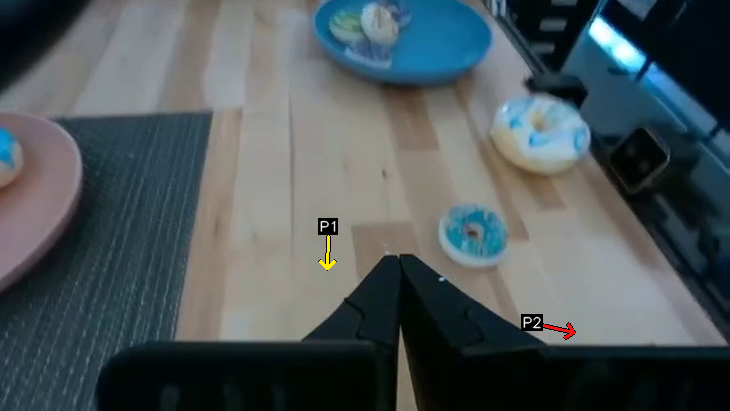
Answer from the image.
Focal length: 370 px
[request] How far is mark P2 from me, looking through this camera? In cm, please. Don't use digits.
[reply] twenty-three centimetres
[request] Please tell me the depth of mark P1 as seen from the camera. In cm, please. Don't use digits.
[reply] twenty-five centimetres
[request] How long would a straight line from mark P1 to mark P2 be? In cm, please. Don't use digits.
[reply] sixteen centimetres
